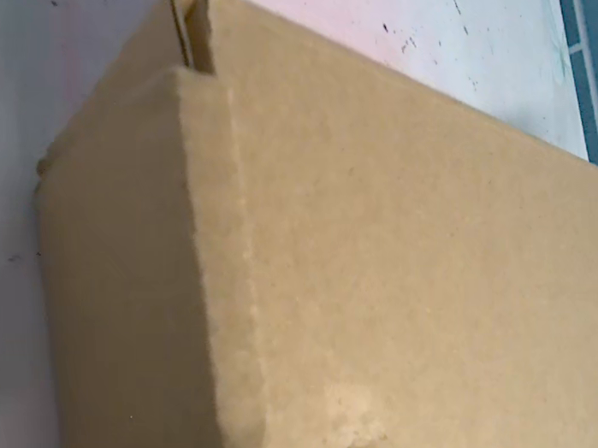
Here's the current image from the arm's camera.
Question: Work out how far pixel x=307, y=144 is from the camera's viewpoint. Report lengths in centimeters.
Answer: 10.3

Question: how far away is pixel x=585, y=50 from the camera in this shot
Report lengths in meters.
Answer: 0.670

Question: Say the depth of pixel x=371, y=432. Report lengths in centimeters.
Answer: 9.7

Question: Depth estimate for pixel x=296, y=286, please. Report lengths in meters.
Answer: 0.092

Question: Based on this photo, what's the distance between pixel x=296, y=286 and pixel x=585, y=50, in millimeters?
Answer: 669

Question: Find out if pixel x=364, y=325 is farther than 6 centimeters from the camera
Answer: yes

